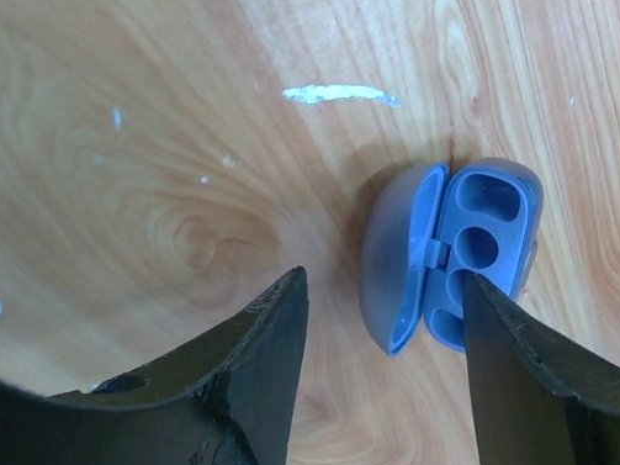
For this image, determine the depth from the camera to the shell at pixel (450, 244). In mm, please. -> 157
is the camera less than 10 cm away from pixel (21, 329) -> no
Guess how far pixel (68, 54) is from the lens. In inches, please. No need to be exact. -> 5
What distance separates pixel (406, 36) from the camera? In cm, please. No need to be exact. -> 14
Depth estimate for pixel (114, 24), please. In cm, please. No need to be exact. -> 12
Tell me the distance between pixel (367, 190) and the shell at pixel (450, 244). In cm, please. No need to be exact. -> 3
